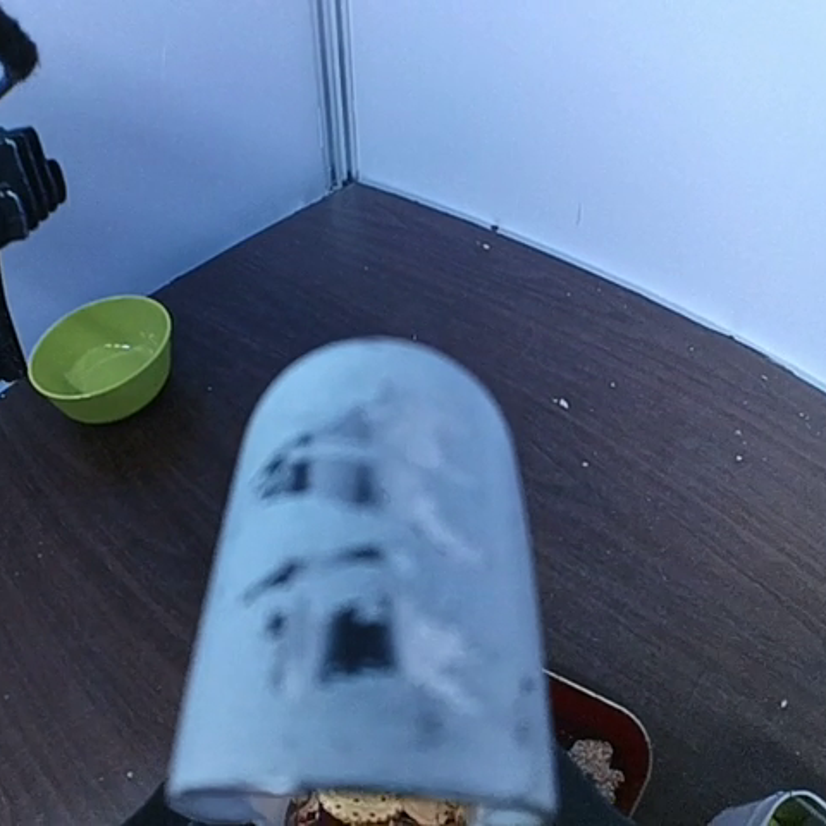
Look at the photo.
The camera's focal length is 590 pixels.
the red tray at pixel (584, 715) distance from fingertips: 8.2 inches
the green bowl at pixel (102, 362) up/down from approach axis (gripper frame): 2.1 inches down
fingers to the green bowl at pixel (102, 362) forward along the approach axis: 13.7 inches
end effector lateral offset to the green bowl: 8.3 inches to the left
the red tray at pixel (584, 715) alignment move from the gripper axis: 4.1 inches to the right, then 5.8 inches down
